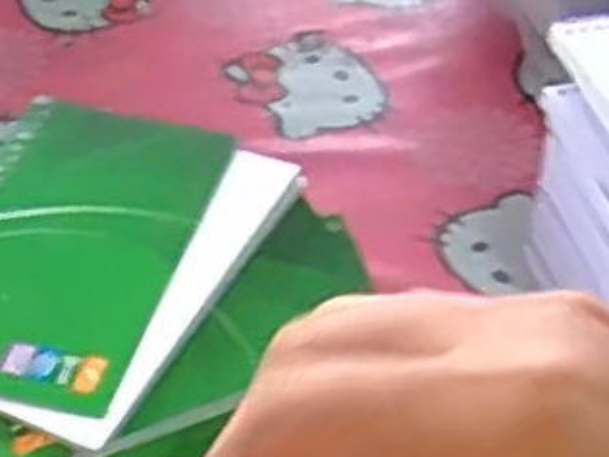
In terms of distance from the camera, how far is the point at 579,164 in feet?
1.649

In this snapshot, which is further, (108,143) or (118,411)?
(108,143)

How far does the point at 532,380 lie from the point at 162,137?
277mm

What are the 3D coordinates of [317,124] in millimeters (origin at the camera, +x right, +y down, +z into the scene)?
(6, -53, 631)

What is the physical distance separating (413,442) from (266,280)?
8.29 inches

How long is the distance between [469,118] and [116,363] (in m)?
0.321

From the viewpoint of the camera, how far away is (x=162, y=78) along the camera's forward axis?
0.659m

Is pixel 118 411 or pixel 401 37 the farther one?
pixel 401 37

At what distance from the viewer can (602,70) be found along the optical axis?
1.559 feet

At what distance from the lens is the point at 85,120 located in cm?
44.4

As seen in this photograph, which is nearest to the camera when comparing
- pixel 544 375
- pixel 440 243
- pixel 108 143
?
pixel 544 375

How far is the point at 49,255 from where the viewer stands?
1.306 ft

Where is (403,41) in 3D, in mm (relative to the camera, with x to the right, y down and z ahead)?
(55, -104, 682)

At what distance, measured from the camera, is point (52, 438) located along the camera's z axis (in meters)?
0.352

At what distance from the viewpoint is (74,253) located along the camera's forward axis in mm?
400

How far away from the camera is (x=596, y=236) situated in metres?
0.496

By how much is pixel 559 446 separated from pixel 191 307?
0.689ft

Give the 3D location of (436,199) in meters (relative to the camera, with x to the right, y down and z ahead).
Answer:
(0.063, -0.014, 0.596)

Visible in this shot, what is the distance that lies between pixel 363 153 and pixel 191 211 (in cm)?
21.9

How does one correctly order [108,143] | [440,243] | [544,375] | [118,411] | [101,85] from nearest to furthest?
[544,375], [118,411], [108,143], [440,243], [101,85]

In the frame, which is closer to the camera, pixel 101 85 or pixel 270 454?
pixel 270 454

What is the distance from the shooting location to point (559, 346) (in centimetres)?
19.5

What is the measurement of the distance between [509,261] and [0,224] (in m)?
0.253
